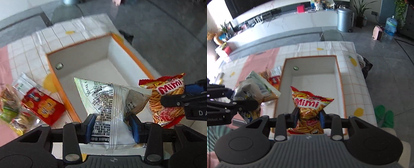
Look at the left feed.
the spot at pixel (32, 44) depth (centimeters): 47.1
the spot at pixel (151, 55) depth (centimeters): 112.7
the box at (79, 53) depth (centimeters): 37.4
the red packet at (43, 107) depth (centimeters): 32.3
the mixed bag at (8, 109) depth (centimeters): 29.9
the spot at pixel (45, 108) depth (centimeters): 32.3
